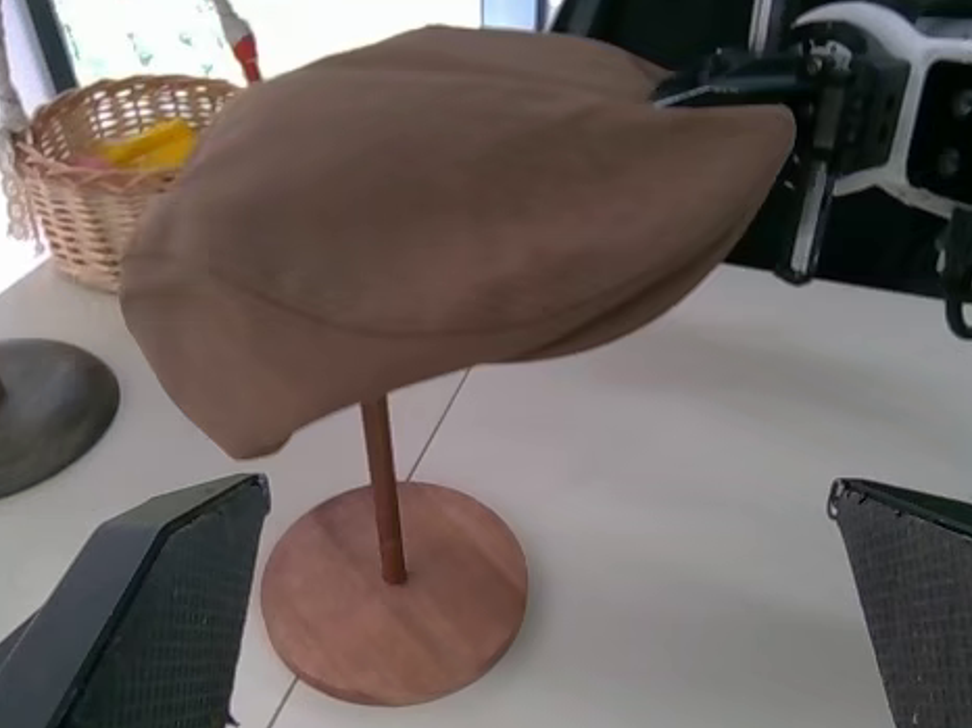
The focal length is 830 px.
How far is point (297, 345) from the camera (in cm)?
24.4
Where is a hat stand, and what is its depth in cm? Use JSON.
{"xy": [395, 589], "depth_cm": 40.9}
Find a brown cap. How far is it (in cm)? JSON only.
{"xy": [407, 209], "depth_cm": 23.8}
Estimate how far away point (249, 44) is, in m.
0.564
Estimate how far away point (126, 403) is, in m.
0.533
